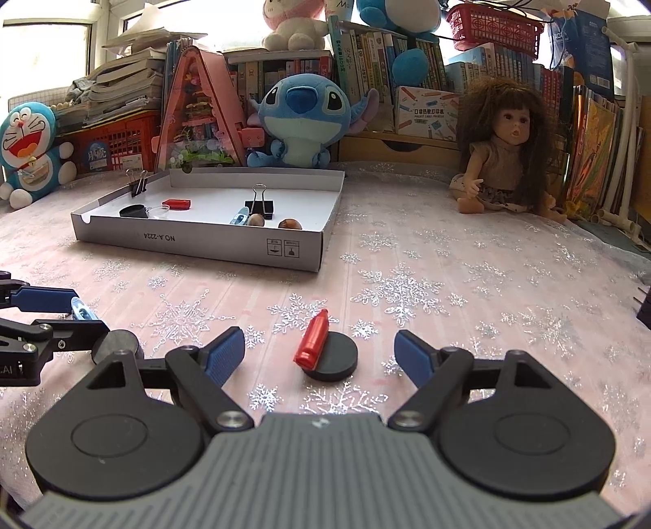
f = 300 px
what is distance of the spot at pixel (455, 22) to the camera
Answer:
The depth at the spot at pixel (455, 22) is 46.3 centimetres.
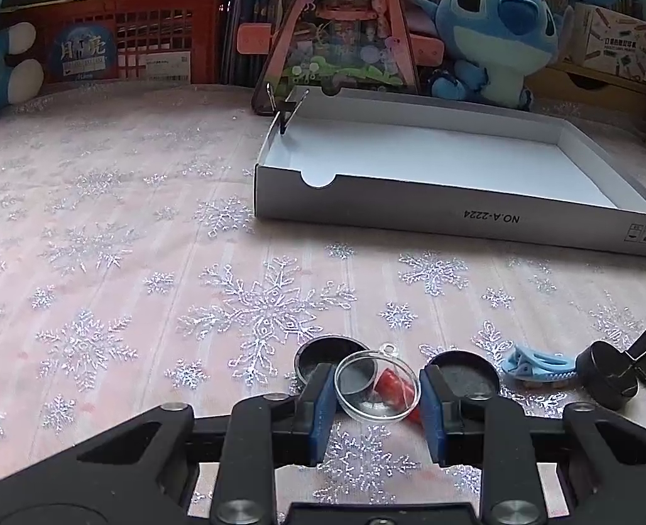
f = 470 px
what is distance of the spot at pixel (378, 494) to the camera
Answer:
The depth at the spot at pixel (378, 494) is 14.9 centimetres.
